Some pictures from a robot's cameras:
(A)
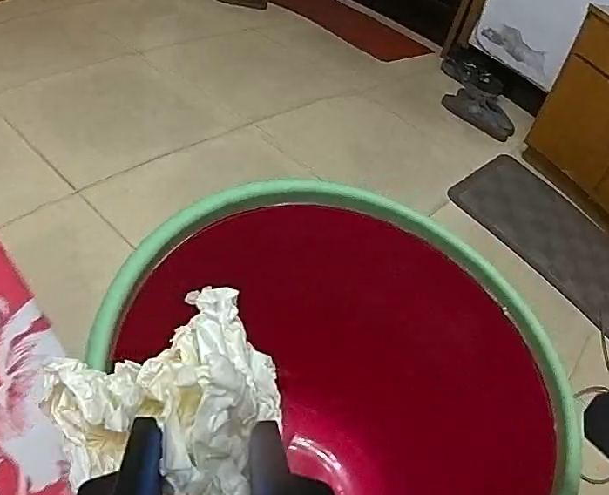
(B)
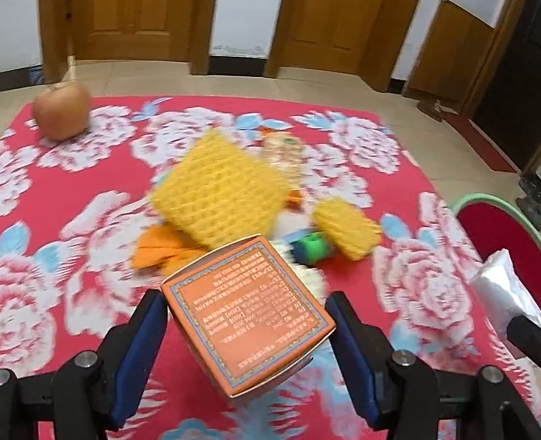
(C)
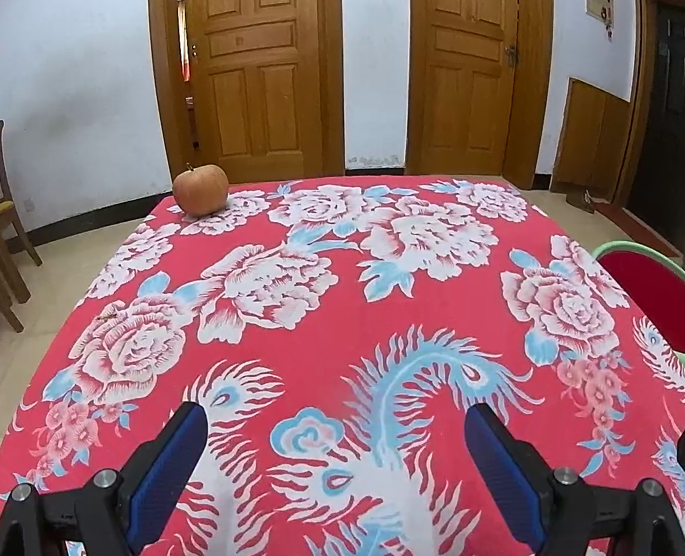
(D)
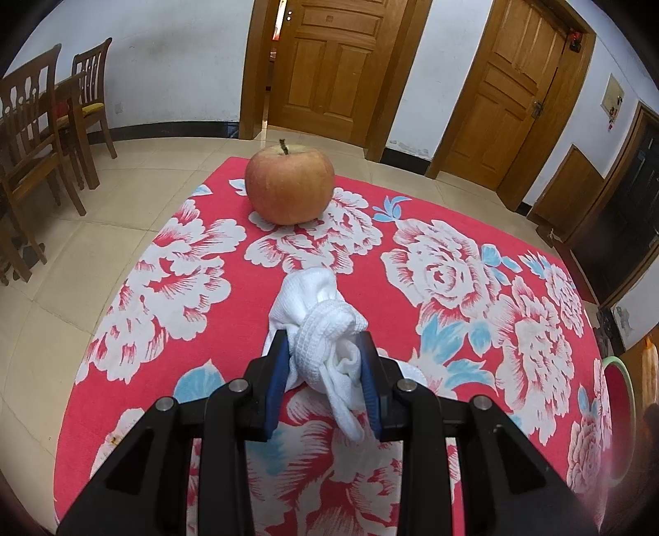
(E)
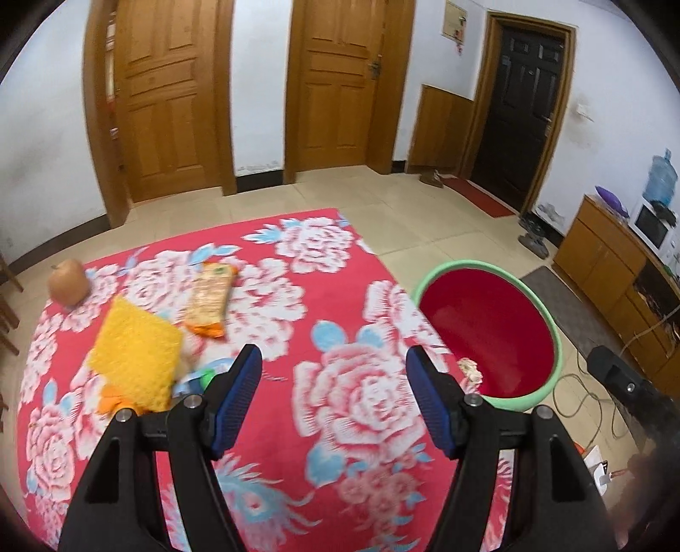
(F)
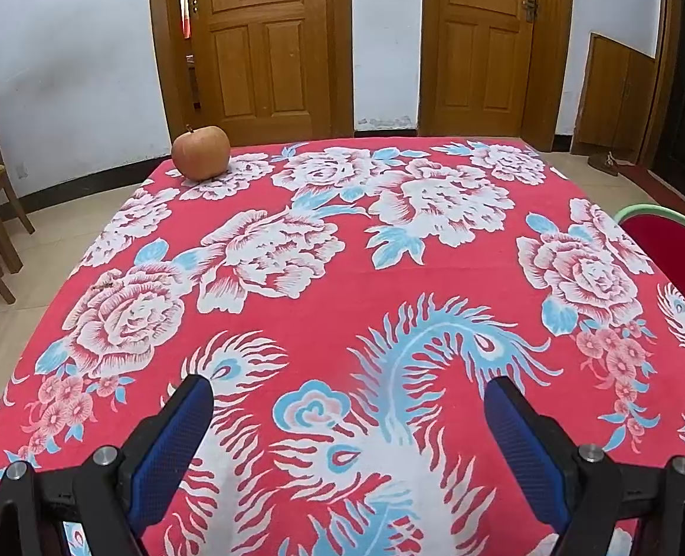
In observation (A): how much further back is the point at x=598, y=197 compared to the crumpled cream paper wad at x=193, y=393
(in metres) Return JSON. {"result_m": 1.4}
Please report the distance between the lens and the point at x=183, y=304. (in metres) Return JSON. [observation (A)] {"result_m": 0.3}
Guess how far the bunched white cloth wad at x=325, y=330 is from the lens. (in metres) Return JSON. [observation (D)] {"result_m": 0.1}
